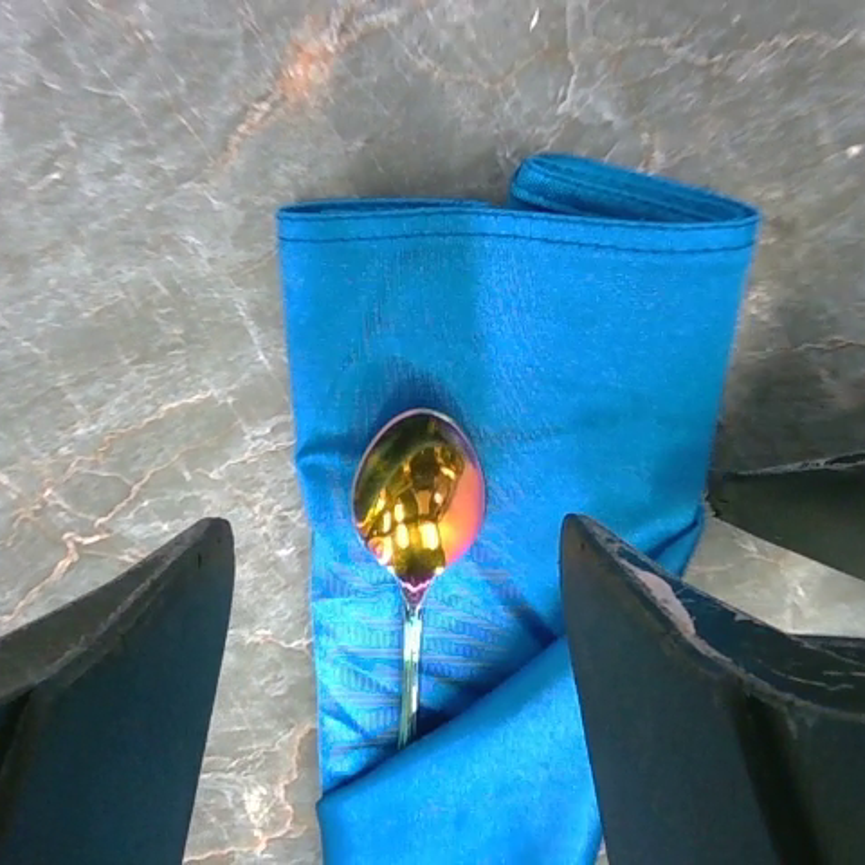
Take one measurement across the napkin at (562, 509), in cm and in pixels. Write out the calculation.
Actual span: about 10.0 cm
Endpoints: (307, 509), (701, 509)
Span in the image = 701 - 307 = 394 px
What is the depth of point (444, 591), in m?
0.212
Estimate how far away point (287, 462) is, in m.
0.218
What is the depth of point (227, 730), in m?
0.254
